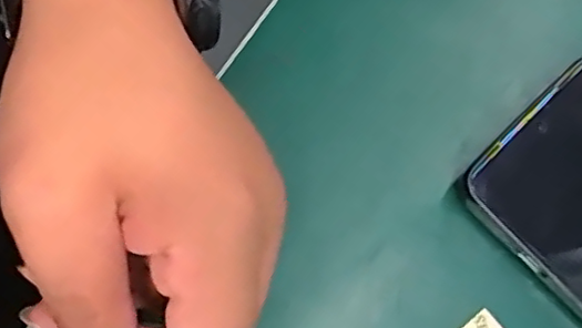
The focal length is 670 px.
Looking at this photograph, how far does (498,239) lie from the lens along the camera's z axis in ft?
0.842

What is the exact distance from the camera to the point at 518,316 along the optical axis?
0.817ft

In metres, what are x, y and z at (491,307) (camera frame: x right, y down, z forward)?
(0.070, 0.050, 0.250)

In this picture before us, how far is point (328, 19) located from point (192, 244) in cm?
14.5

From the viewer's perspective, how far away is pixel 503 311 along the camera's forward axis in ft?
0.818

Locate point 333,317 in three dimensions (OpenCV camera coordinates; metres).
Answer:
(0.014, 0.052, 0.240)

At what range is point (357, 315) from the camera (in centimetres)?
24.1

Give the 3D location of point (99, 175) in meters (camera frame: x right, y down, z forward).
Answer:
(-0.049, 0.003, 0.170)

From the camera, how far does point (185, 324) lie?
181 mm

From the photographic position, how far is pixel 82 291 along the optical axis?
183mm

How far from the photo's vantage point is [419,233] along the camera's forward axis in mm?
256

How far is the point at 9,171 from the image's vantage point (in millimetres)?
179

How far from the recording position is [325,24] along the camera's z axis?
285 mm

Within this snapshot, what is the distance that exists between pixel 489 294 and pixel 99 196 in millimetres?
148

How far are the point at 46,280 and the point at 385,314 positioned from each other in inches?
4.63
